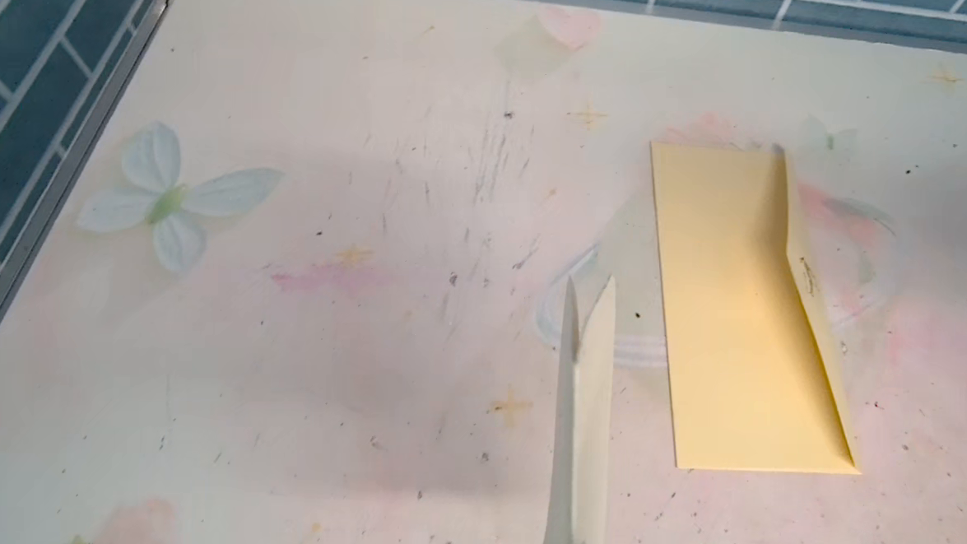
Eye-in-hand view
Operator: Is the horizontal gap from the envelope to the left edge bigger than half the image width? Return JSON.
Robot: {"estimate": "yes"}
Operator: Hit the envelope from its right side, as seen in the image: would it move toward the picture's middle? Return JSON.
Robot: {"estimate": "yes"}
